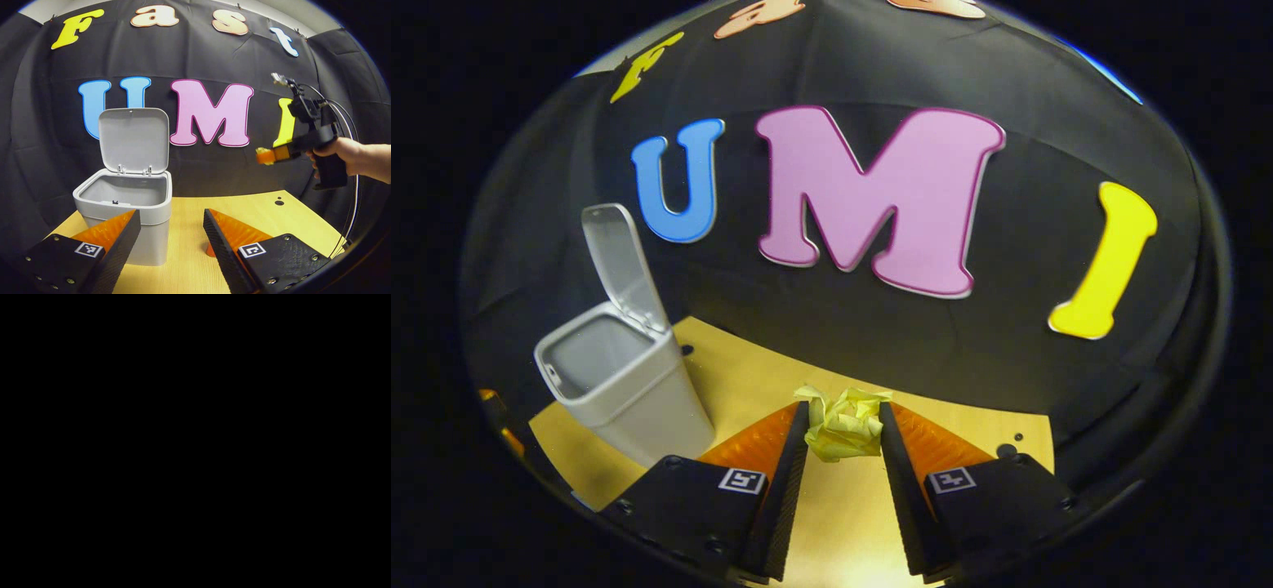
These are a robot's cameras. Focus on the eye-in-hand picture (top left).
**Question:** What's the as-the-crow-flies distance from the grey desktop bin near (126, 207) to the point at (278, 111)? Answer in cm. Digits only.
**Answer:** 75.3

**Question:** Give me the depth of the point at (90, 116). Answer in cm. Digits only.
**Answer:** 51.4

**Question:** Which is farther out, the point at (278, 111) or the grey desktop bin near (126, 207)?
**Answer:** point at (278, 111)

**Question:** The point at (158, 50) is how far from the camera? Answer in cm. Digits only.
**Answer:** 49.6

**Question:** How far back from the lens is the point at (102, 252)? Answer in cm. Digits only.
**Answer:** 5.7

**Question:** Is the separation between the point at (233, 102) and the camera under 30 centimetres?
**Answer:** nope

